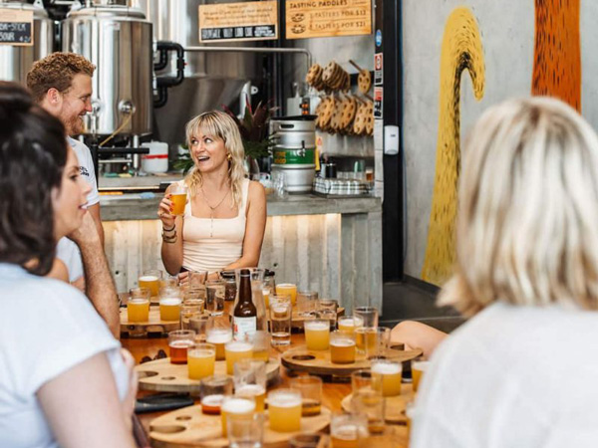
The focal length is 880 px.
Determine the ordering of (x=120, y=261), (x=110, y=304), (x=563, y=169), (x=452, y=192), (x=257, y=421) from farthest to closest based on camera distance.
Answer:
(x=452, y=192) > (x=120, y=261) > (x=110, y=304) > (x=257, y=421) > (x=563, y=169)

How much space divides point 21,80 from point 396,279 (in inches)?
151

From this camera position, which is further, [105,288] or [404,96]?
[404,96]

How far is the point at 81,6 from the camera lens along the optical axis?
8383 millimetres

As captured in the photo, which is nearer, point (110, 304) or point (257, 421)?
point (257, 421)

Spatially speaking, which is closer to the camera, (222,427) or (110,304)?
(222,427)

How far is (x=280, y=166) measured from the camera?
21.0 feet

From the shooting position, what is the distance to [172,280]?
11.6 ft

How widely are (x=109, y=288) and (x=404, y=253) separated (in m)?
5.58

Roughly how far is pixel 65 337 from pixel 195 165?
127 inches

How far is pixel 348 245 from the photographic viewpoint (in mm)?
6105

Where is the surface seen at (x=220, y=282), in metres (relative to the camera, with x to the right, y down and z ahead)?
(-0.31, 0.23, 3.48)

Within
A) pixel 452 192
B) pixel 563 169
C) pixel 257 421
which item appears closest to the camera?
pixel 563 169

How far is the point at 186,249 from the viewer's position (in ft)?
15.0

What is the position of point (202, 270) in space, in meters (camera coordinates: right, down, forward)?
(-0.49, 0.24, 4.51)

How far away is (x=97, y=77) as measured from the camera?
757cm

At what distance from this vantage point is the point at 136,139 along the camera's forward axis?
26.4 ft

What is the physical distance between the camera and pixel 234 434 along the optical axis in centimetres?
180

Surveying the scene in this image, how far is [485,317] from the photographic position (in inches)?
57.1

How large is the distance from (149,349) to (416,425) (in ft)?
5.16

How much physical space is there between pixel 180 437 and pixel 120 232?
3.76 meters

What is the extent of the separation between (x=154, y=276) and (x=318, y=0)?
3472mm

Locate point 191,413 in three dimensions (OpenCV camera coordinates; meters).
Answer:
(-0.26, 0.45, 2.11)
